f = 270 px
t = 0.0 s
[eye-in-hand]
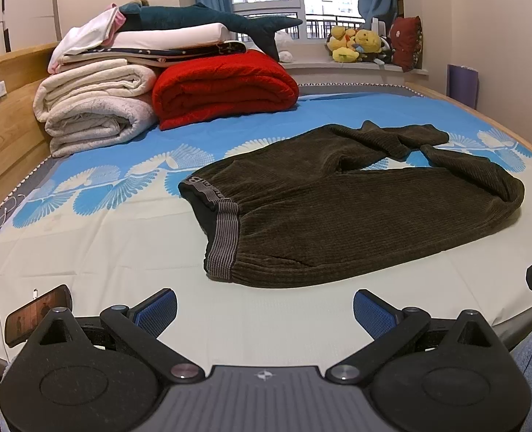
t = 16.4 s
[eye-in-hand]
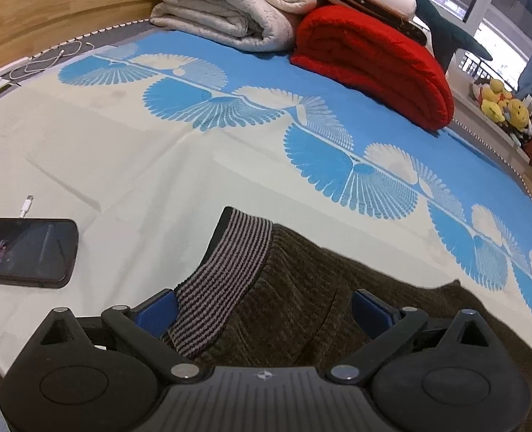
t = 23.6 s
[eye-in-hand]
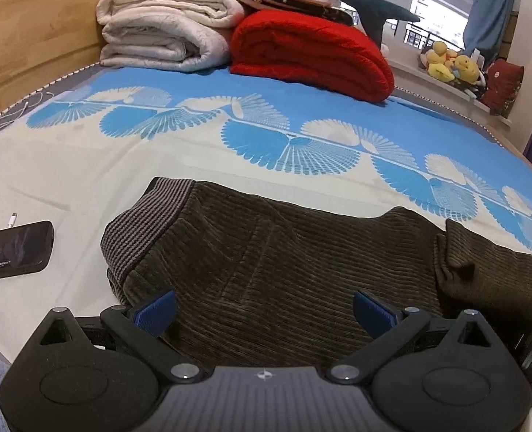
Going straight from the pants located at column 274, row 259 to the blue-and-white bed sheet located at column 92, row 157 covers 14.0 inches.
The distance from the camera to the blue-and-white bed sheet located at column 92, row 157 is 15.1 inches.
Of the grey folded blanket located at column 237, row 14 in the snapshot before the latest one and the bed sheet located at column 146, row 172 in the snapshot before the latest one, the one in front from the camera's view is the bed sheet.
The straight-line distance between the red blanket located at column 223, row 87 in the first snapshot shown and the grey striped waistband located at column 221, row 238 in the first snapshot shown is 29.1 inches.
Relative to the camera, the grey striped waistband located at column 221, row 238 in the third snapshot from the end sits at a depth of 15.9 inches.
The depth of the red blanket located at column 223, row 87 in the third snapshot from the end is 36.7 inches.
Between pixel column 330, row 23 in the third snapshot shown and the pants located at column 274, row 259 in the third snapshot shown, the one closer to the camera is the pants located at column 274, row 259 in the third snapshot shown.
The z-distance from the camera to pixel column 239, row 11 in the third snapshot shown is 29.8 inches.
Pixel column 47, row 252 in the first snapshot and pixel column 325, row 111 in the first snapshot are 40.3 inches apart.
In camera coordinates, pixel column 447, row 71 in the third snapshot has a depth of 42.7 inches.
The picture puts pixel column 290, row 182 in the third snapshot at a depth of 15.9 inches.
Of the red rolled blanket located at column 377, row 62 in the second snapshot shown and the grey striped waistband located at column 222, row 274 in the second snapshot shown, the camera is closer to the grey striped waistband.
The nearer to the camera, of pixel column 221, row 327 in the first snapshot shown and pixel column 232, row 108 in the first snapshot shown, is pixel column 221, row 327 in the first snapshot shown.
